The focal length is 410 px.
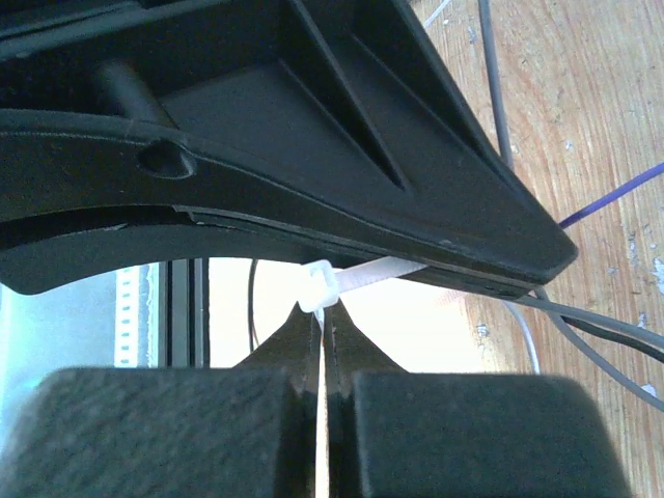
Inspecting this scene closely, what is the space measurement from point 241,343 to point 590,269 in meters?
0.20

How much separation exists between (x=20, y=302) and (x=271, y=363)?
1.936 feet

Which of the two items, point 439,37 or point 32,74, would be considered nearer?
point 32,74

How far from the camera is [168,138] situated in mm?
64

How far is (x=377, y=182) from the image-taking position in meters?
0.08

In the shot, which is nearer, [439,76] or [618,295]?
[439,76]

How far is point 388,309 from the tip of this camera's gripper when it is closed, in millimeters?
56

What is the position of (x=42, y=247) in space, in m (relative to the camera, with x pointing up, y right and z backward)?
(0.001, -0.061, -0.084)

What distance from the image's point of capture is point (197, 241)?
0.10m

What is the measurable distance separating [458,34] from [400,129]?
12.8cm

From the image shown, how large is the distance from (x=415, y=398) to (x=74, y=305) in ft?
1.53

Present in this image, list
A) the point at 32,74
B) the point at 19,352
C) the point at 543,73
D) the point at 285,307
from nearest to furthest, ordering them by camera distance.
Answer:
the point at 32,74
the point at 543,73
the point at 285,307
the point at 19,352

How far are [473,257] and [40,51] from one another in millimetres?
82

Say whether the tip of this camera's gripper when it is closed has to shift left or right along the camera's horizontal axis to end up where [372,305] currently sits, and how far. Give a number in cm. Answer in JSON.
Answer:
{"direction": "right", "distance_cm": 2.5}

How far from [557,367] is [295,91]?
0.13 m

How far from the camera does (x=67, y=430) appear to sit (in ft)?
0.10

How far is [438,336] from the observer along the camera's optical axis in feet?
0.58

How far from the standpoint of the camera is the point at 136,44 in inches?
2.69

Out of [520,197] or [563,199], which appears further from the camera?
[563,199]

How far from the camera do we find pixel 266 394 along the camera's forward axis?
0.111ft

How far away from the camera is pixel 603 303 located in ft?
0.46

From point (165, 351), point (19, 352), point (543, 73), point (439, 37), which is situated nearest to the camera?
point (543, 73)

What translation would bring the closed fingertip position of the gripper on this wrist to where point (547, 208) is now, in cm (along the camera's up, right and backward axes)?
(3.5, 8.8, -0.7)

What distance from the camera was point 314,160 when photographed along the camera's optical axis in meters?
0.08

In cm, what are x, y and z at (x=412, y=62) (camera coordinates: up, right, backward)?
(4.2, 1.8, -9.1)

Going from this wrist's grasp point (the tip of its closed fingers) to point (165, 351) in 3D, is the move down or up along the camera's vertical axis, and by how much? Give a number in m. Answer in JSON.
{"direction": "down", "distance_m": 0.057}

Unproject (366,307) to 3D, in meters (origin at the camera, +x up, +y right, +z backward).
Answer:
(-0.028, 0.016, -0.202)
